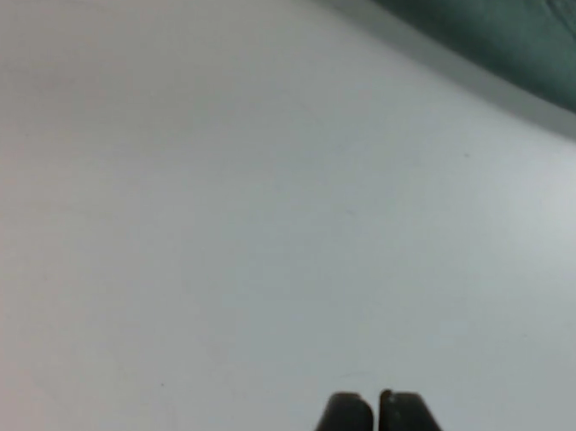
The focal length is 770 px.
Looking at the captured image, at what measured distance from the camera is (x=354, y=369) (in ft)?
0.71

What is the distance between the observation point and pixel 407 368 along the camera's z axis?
0.735ft

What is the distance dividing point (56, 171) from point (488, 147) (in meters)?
0.13

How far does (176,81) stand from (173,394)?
8.0 cm

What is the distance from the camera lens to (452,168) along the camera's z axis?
0.781 feet

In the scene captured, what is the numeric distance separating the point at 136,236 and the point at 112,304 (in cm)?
1.8

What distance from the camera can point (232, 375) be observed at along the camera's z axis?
7.95 inches

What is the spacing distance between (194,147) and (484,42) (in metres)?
0.10

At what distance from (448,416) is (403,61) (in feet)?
0.36

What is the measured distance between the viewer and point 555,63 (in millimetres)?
245

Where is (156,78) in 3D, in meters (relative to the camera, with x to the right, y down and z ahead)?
(-0.033, -0.035, 0.202)

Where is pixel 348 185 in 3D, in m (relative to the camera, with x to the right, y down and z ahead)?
(0.017, -0.009, 0.222)

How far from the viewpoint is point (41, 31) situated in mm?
192

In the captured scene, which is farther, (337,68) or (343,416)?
(337,68)

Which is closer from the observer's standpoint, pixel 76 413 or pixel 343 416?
pixel 343 416

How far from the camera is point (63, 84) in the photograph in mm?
192

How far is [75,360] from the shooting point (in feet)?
0.61

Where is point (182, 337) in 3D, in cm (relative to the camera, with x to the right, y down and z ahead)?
(-2.7, 3.1, 19.8)

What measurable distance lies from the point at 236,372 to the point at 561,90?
0.466 ft

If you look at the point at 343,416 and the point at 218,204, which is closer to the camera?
the point at 343,416

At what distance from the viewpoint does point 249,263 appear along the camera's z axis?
0.21 m
